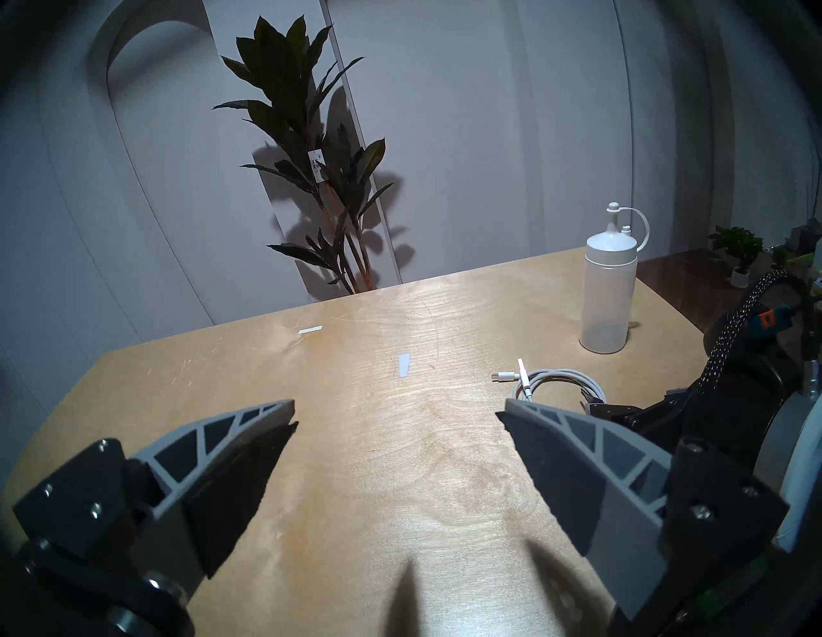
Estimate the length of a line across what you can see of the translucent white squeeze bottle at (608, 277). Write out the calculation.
Physical span ≈ 5.2 cm
Endpoints: (584, 272), (635, 284)
Span in pixels = √((635 − 584)² + (284 − 272)²) = 52 px
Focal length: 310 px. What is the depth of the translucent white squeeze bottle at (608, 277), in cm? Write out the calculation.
Distance from the camera = focal length × physical span / span in pixels = 310 × 5.2 / 52 = 31.0 cm
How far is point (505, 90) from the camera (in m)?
1.395
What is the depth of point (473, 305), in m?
0.484
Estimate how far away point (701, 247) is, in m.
1.800
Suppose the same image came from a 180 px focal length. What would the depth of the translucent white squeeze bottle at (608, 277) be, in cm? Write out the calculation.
Distance from the camera = focal length × physical span / span in pixels = 180 × 5.2 / 52 = 18.0 cm
